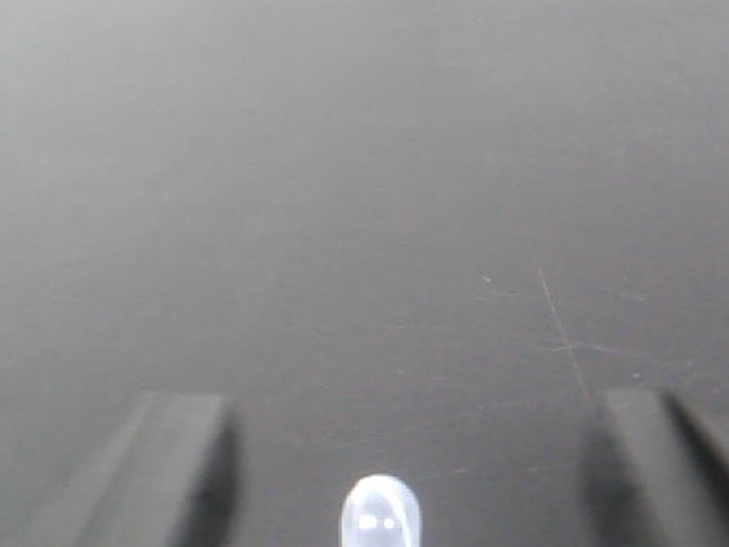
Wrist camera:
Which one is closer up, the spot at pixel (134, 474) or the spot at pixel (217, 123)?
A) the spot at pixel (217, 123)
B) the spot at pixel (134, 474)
B
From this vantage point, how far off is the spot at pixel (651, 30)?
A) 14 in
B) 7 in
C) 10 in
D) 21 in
A
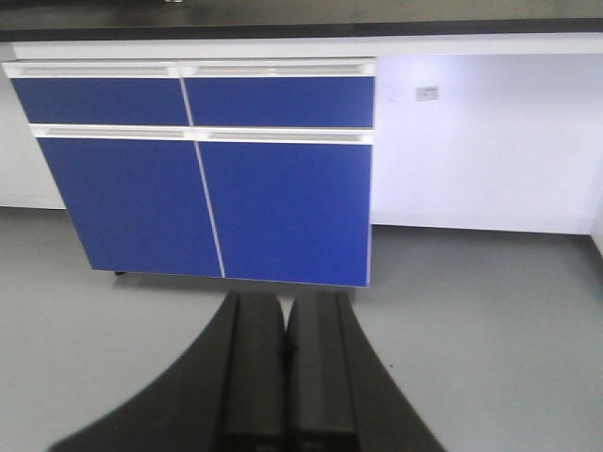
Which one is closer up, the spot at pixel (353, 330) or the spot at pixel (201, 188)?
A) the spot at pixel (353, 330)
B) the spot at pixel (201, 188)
A
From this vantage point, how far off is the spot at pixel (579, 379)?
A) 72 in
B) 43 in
B
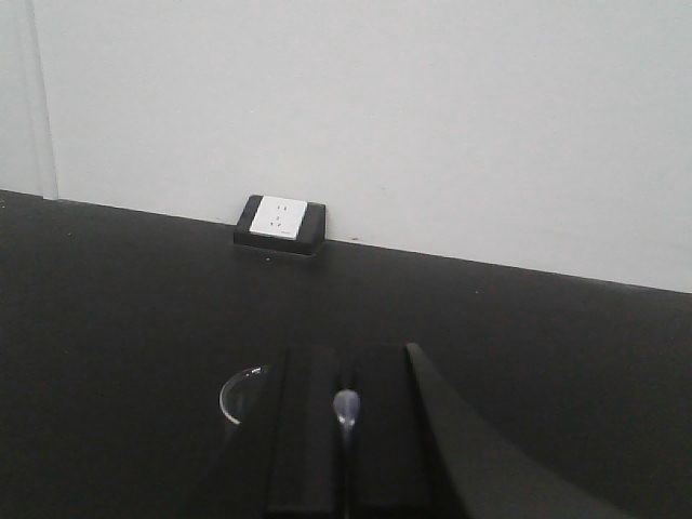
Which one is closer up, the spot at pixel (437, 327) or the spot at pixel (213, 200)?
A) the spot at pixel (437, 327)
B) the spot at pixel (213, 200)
A
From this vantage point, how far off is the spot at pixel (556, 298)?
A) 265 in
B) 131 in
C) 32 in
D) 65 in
C
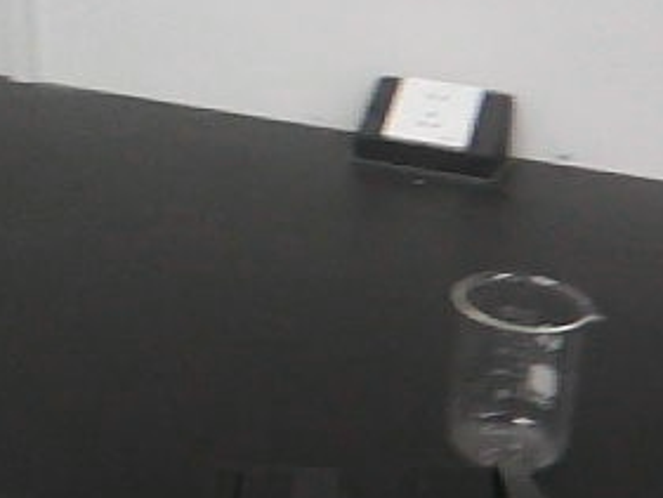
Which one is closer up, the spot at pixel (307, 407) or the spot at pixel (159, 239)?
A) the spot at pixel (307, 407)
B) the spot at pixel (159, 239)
A
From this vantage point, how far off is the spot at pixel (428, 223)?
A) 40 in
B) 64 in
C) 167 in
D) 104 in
A
